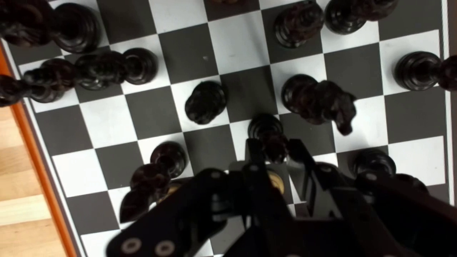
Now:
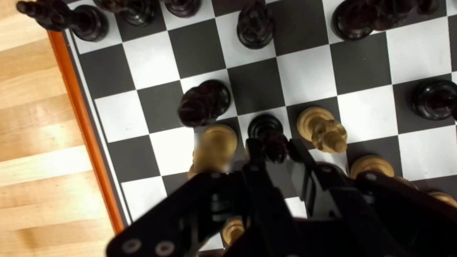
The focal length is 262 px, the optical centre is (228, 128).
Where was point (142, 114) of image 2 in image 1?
[100, 171]
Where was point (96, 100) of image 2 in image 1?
[54, 157]
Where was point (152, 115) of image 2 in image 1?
[111, 172]
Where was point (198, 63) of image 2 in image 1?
[155, 125]
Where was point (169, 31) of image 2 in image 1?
[125, 95]
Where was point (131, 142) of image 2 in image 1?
[90, 197]
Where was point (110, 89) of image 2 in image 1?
[68, 147]
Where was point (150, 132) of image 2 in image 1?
[108, 187]
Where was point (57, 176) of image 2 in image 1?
[16, 223]
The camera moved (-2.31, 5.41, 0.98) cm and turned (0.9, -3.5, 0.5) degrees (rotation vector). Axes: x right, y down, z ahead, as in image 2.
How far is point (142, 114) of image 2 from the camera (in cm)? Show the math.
Same point in image 1: (100, 171)
Lens distortion: small
Without the rotation = (100, 171) rotated by (-0.9, 3.5, -0.5) degrees = (119, 175)
Parallax in y = 175 - 114 = 61 px
Pixels from centre = 175 - 128 = 47 px
Depth = (focal length · move down - pixels from centre · move ahead) / parallax = (262 · 5.41 - 47 · 0.98) / 61 = (1417.42 - 46.06) / 61 = 1371.36 / 61 = 22.5 cm
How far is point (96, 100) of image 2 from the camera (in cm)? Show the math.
Same point in image 1: (54, 157)
Lens distortion: small
Without the rotation = (54, 157) rotated by (-0.9, 3.5, -0.5) degrees = (76, 161)
Parallax in y = 161 - 100 = 61 px
Pixels from centre = 161 - 128 = 33 px
Depth = (focal length · move down - pixels from centre · move ahead) / parallax = (262 · 5.41 - 33 · 0.98) / 61 = (1417.42 - 32.34) / 61 = 1385.08 / 61 = 22.7 cm
